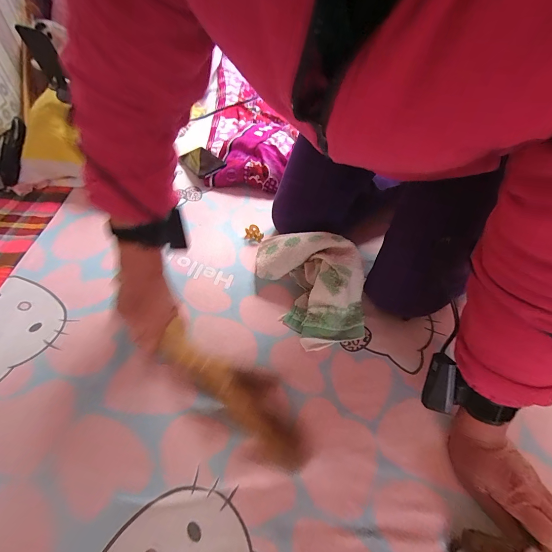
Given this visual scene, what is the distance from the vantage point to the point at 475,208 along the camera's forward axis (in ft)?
1.46

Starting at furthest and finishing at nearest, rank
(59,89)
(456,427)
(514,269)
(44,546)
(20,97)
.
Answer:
(20,97), (59,89), (456,427), (44,546), (514,269)

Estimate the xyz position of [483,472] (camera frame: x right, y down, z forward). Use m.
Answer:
(0.246, 0.234, 0.345)

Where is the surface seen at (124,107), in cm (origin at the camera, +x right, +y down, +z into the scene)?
(-15.5, -17.2, 29.6)

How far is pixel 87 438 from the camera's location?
0.36m

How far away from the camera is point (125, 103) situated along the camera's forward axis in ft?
0.97

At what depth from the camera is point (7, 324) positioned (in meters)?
0.45

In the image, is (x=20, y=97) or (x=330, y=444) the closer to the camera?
(x=330, y=444)

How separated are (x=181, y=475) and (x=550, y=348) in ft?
1.34

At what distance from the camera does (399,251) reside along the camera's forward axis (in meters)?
0.51

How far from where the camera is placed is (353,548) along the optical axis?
324 millimetres

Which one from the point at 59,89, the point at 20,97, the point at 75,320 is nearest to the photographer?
the point at 75,320

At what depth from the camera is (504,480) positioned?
33.1 cm

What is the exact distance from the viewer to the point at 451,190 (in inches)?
18.16

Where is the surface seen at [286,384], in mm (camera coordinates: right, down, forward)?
(15, 160, 427)

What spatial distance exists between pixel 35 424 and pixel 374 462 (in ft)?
1.41

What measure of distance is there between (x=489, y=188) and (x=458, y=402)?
0.31 meters

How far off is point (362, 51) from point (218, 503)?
439 millimetres

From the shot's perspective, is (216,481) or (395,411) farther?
(395,411)

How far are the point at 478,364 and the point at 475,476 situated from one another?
153 millimetres

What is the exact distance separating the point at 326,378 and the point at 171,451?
229mm

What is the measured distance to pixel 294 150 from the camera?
57.9cm

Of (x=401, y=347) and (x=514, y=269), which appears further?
(x=401, y=347)
